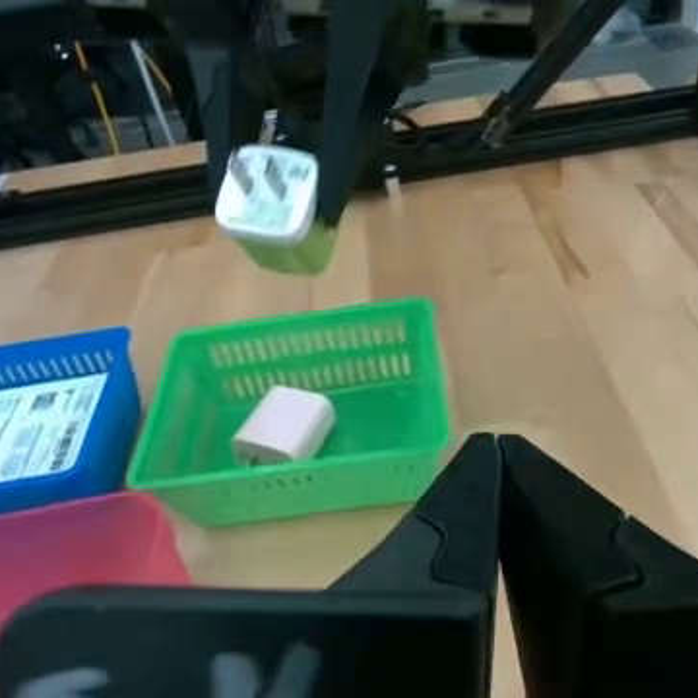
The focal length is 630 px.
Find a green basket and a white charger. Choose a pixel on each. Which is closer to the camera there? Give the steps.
Green basket: at (377, 359), depth ≈ 38.4 cm
White charger: at (282, 421), depth ≈ 34.5 cm
Depths: 34.5 < 38.4
Closer: white charger
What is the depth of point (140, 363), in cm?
44.2
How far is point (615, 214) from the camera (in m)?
0.514
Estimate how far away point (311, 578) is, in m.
0.306
